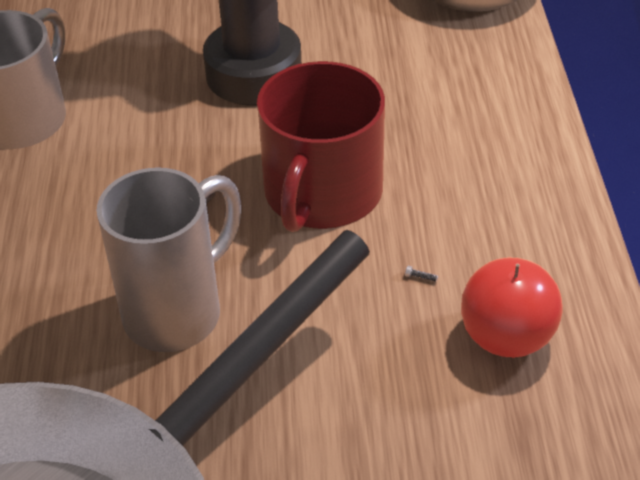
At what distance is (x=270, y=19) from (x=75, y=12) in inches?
8.73

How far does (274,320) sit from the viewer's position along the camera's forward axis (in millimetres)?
666

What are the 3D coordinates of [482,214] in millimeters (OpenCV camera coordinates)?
(117, -18, 809)

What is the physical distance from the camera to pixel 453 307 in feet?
2.458

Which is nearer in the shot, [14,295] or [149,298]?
[149,298]

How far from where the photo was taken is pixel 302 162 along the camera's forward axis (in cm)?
74.6

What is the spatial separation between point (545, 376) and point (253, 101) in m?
0.331

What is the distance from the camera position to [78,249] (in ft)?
2.605

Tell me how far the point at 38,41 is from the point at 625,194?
1051 millimetres

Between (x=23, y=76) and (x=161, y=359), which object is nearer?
(x=161, y=359)

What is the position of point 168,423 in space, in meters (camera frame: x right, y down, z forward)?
(-0.085, 0.103, 0.636)

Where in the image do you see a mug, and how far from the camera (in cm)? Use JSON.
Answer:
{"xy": [328, 165], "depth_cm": 75.9}

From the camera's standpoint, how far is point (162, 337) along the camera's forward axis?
718 millimetres

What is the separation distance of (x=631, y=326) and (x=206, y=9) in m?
0.475

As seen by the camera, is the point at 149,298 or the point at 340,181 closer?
the point at 149,298

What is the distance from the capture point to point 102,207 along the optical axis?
0.679 metres

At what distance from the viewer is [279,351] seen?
72.7 cm

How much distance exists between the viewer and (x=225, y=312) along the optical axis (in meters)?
0.751
